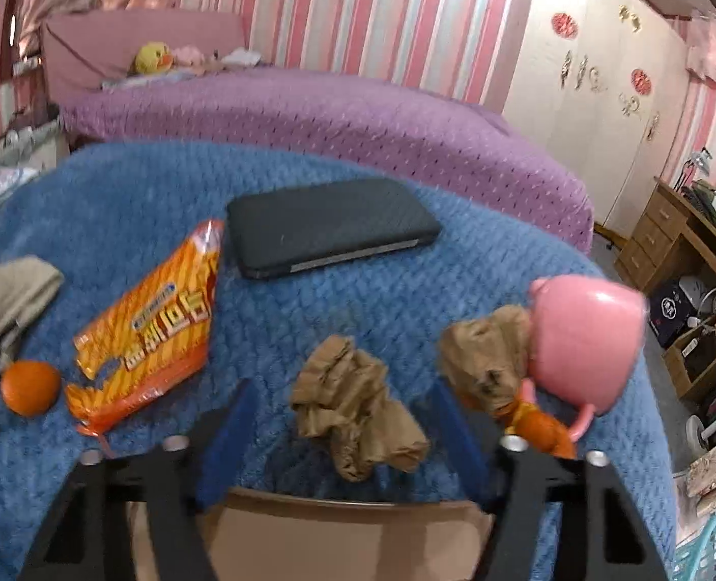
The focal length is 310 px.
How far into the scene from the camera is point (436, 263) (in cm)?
23.2

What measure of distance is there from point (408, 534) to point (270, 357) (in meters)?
0.11

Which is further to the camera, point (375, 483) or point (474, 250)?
point (474, 250)

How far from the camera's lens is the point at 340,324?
175 millimetres

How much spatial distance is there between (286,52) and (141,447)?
10.040 ft

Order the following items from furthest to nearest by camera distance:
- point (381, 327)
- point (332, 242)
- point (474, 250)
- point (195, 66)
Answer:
point (195, 66), point (474, 250), point (332, 242), point (381, 327)

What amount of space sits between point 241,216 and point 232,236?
0.058 ft

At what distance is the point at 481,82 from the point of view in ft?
6.86

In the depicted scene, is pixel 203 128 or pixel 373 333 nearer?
pixel 373 333

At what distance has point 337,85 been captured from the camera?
1181 mm

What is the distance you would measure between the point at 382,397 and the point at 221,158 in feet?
0.94

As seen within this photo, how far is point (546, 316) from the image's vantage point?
0.492 feet

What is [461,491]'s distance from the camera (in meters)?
0.12

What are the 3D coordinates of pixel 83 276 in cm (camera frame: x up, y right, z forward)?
(1.1, -19.0, 15.6)

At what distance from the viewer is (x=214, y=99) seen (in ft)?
2.51

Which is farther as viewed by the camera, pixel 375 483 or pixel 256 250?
pixel 256 250

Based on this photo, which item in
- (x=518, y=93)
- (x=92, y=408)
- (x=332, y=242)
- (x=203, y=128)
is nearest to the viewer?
(x=92, y=408)

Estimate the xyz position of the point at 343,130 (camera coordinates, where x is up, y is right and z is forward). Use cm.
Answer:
(42.3, -3.5, 75.1)

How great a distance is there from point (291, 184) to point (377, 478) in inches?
9.39

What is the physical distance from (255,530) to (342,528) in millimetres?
34

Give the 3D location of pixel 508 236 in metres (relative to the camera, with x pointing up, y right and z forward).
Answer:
(0.052, 0.143, 0.272)

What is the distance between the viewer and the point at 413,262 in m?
0.23

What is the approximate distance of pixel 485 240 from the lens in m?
0.26
